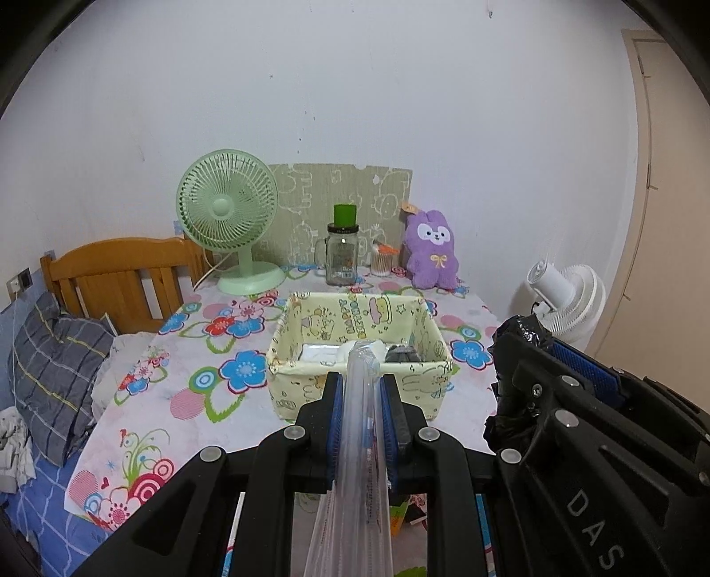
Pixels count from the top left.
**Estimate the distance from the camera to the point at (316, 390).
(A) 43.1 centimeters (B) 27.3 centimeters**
(B) 27.3 centimeters

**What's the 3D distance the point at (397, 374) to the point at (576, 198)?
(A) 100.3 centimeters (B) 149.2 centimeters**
(A) 100.3 centimeters

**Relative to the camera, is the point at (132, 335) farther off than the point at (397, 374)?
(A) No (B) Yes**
(B) Yes

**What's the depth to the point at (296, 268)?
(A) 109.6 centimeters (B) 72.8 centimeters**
(B) 72.8 centimeters

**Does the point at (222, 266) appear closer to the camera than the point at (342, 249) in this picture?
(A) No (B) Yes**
(A) No

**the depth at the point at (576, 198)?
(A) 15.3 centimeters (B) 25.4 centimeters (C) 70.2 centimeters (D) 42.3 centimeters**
(C) 70.2 centimeters

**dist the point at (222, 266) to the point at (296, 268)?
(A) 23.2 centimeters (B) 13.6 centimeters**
(A) 23.2 centimeters

